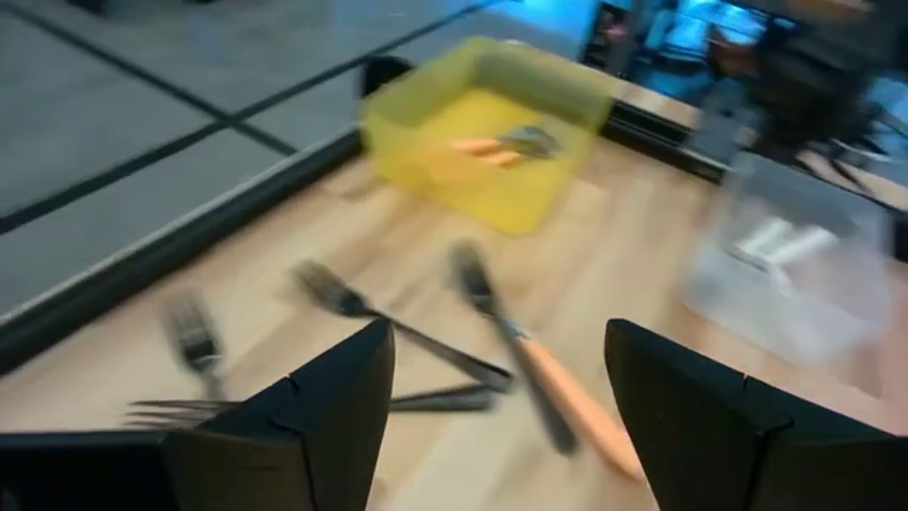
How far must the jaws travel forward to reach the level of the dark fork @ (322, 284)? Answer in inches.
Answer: approx. 8.7in
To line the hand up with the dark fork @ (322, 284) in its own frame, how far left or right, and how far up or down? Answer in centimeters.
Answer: left 11.3cm; down 7.9cm
